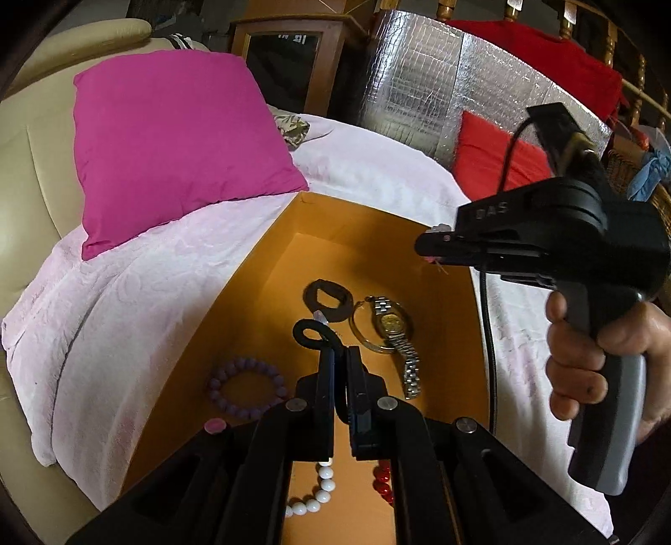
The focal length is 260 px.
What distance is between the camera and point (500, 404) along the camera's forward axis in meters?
0.200

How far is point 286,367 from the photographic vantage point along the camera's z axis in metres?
0.193

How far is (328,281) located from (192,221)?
211mm

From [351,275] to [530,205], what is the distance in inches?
8.10

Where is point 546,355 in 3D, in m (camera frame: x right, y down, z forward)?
(0.287, 0.092, 0.252)

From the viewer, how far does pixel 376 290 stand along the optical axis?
271 mm

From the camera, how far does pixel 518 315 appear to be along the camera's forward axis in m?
0.298

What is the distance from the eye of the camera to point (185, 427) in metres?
0.134

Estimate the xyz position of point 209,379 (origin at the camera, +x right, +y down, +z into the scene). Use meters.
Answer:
(-0.093, 0.068, 0.167)

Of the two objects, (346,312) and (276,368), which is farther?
(346,312)

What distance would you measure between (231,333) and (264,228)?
0.175 meters

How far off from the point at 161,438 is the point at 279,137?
1.528 ft

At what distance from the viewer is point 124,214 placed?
0.239 m

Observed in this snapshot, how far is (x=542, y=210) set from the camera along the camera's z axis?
82 mm

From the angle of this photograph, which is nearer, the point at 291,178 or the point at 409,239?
the point at 409,239

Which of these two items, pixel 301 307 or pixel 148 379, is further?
pixel 301 307

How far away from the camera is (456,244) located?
0.546ft
